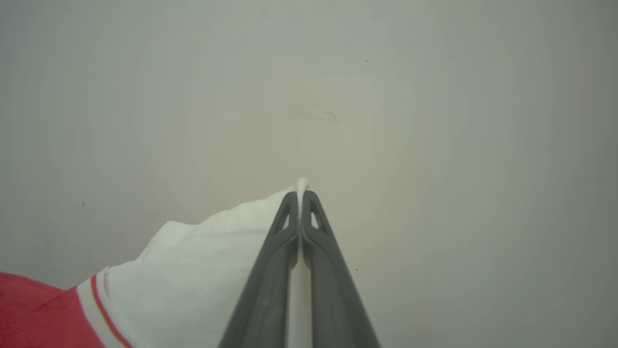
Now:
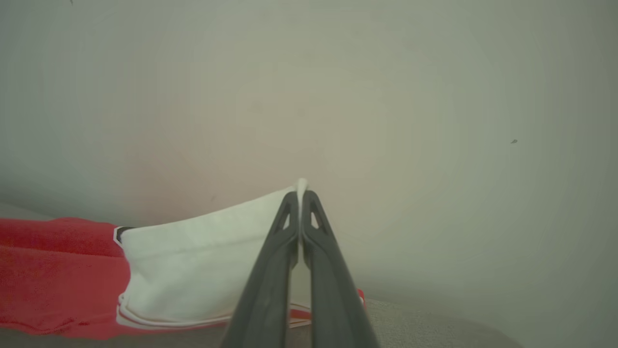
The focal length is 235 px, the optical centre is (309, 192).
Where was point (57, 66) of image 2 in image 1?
[71, 237]
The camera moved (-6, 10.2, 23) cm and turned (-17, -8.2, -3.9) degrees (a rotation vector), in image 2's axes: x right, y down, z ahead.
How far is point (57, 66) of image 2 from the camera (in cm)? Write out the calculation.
In image 1: (71, 237)
Lens distortion: too large to triangulate
Depth ≈ 33.9 cm
